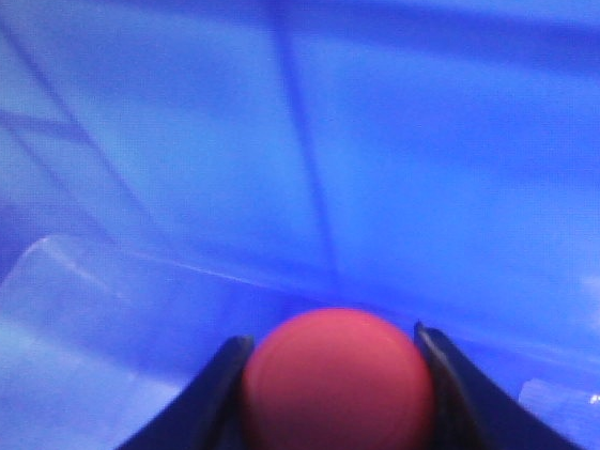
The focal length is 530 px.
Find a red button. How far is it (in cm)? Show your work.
Pixel: (338, 393)
Endpoints: (242, 402), (433, 402)
Apparent span = 433 - 242 = 191 px
Physical span ≈ 3.5 cm
Depth = focal length * physical span / apparent span = 530 * 3.5 / 191 = 9.7 cm
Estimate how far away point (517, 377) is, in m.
0.17
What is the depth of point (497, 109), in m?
0.09
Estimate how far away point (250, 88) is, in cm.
10.4
